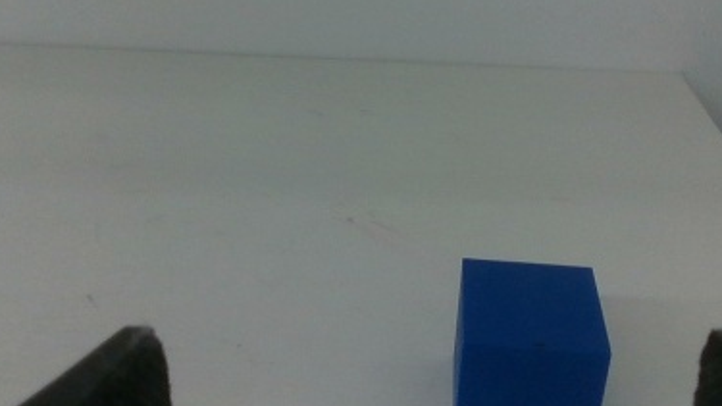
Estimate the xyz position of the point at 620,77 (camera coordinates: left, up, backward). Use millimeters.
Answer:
(-190, 91, -629)

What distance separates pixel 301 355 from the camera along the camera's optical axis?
361 mm

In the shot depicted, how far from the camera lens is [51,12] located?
63.9 centimetres

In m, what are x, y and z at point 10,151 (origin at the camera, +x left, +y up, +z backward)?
(0.202, 0.030, -0.507)

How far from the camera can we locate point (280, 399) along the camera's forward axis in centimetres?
33.9

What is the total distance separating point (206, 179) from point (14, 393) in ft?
0.57

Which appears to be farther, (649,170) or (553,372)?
(649,170)

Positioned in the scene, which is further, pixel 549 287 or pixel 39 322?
pixel 39 322

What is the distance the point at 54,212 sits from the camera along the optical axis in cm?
44.9

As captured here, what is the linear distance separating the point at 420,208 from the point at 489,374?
177 mm

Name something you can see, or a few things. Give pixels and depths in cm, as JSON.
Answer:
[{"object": "blue cube", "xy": [532, 356], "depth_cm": 28.8}]

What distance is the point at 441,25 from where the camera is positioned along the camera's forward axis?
0.63 metres

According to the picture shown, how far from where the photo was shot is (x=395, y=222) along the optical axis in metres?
0.45

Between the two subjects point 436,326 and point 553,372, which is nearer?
point 553,372

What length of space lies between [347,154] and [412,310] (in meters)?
0.15

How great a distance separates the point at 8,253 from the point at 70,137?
124mm

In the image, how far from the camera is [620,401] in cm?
34.2

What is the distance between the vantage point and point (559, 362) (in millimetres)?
289
